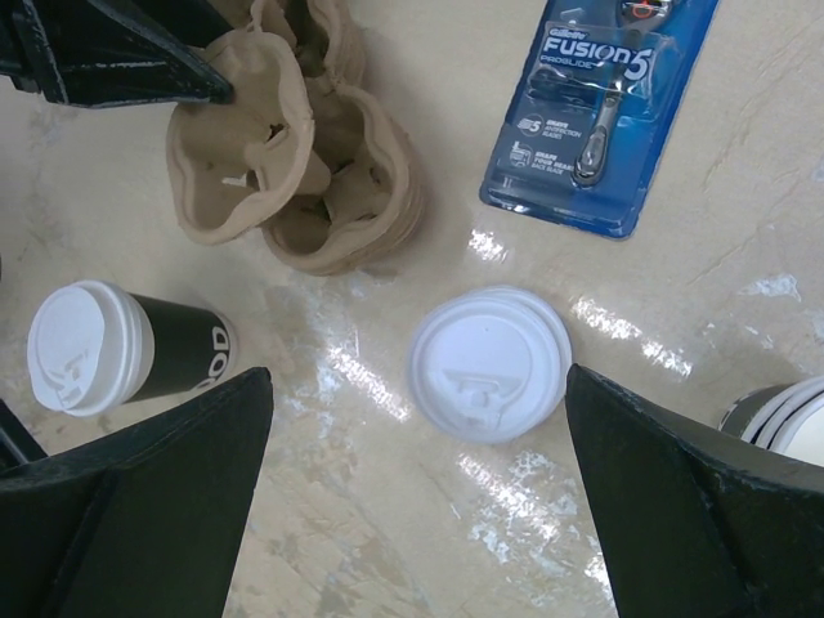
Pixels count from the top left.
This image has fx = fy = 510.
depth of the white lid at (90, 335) It's about 30.4 cm away.
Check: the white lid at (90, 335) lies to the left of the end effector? yes
